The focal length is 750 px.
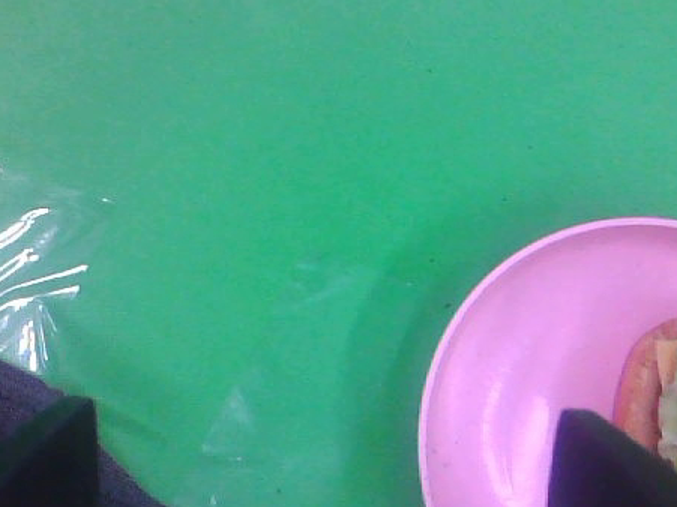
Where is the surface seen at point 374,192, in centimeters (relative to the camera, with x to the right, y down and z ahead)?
(1.7, -2.9, 35.6)

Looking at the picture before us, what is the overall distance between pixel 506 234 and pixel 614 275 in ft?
0.173

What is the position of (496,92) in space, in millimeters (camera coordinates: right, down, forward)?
(77, -79, 371)

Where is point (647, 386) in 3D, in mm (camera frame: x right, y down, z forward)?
(126, 54, 309)

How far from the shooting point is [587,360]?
34.6 cm

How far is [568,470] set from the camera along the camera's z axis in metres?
0.120

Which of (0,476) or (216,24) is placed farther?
(216,24)

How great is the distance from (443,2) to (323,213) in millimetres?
125

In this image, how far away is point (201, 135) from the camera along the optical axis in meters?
0.354

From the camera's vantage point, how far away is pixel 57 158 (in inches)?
13.65

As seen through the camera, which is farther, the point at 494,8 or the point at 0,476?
the point at 494,8

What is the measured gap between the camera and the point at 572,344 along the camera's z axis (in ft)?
1.136

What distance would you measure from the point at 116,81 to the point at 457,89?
0.537 ft

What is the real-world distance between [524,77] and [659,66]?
0.070m

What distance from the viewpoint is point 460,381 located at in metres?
0.336

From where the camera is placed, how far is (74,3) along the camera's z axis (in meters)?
0.362

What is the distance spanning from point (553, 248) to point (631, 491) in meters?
0.242

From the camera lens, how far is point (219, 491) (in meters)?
0.323

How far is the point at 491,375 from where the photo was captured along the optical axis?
1.111 feet

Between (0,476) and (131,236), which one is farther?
(131,236)

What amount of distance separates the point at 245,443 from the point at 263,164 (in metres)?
0.128
